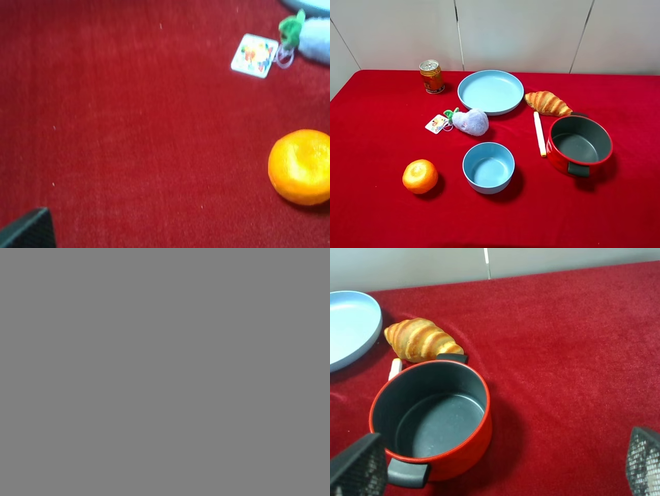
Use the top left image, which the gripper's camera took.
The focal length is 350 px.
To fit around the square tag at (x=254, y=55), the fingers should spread 2.0 inches.
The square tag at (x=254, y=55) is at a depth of 18.5 inches.
